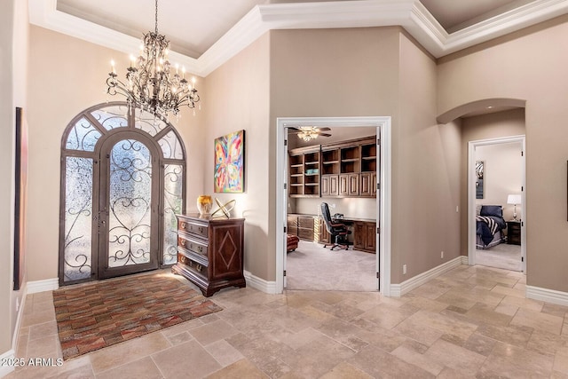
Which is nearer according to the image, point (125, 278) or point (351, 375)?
point (351, 375)

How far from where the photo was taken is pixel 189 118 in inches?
215

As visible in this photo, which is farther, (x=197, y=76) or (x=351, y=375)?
(x=197, y=76)

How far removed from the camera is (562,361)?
7.90ft

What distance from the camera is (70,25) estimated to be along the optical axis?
413cm

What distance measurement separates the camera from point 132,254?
15.8ft

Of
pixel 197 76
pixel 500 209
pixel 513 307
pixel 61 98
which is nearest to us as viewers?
pixel 513 307

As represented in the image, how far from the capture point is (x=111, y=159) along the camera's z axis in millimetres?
4605

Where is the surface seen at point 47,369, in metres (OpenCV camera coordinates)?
(-1.89, 1.44, 2.25)

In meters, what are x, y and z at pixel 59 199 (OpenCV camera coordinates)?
(-3.30, 0.14, 4.14)

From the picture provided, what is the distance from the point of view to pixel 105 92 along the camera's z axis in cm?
457

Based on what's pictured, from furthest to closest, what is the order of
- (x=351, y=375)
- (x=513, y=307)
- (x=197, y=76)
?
(x=197, y=76)
(x=513, y=307)
(x=351, y=375)

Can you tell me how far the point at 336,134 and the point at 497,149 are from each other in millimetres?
5085

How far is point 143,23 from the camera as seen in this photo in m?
4.48

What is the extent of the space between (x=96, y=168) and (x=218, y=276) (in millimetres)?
2639

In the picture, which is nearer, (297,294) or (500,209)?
(297,294)

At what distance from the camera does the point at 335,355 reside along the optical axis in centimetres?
247

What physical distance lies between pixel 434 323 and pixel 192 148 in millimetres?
4762

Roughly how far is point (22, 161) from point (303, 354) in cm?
324

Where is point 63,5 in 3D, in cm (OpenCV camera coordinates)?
(-316, -263, 405)

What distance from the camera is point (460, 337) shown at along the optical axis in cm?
279

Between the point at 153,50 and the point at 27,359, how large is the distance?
10.6ft

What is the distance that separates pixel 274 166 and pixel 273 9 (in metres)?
2.05
